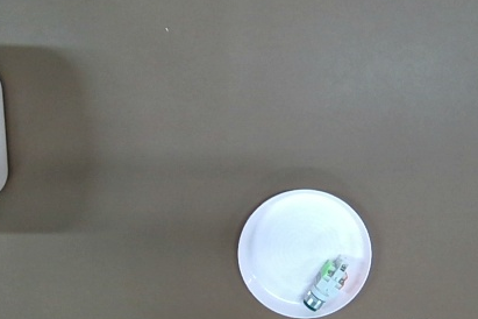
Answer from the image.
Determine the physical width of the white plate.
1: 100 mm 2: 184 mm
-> 2
